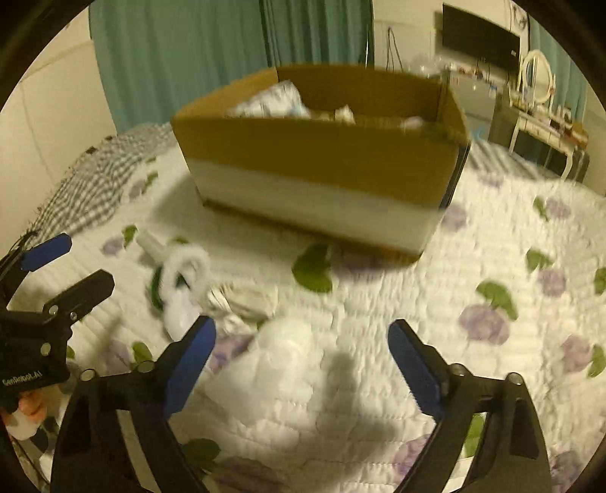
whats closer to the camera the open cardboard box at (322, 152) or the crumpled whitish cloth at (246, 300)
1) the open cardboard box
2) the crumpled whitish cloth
1) the open cardboard box
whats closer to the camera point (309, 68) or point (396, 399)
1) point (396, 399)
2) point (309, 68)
1) point (396, 399)
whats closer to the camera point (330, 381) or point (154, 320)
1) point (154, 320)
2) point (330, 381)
2) point (330, 381)
